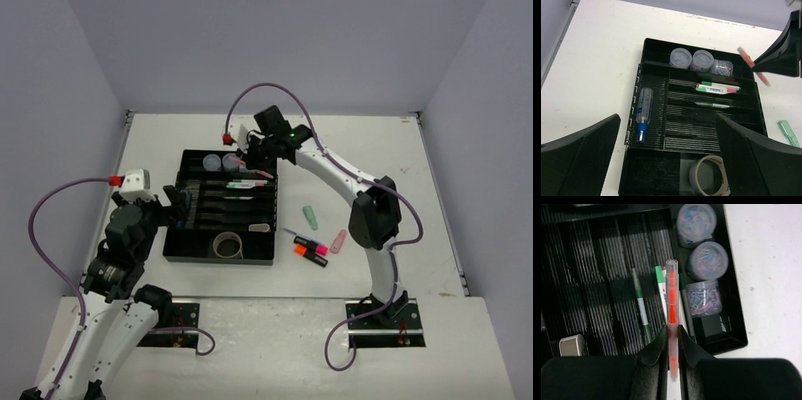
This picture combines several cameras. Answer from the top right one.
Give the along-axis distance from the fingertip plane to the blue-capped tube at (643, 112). 14.3 cm.
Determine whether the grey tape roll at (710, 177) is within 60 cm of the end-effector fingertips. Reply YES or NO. YES.
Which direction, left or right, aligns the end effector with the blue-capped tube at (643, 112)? Left.
